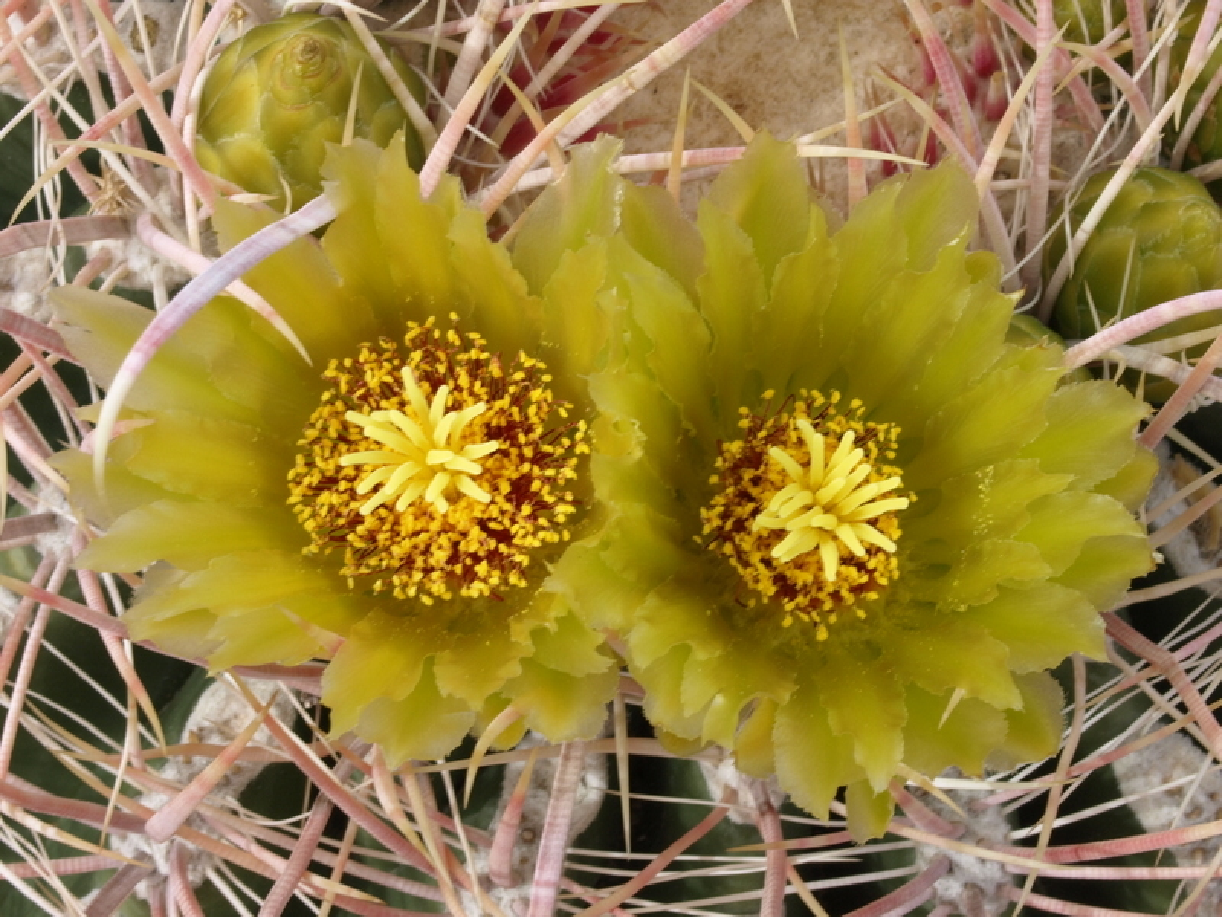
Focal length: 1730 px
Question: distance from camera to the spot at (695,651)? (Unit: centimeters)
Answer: 12.9 cm.

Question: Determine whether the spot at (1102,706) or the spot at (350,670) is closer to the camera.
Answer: The spot at (350,670).

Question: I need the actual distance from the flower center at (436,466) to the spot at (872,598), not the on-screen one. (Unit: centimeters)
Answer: 4.0 cm.

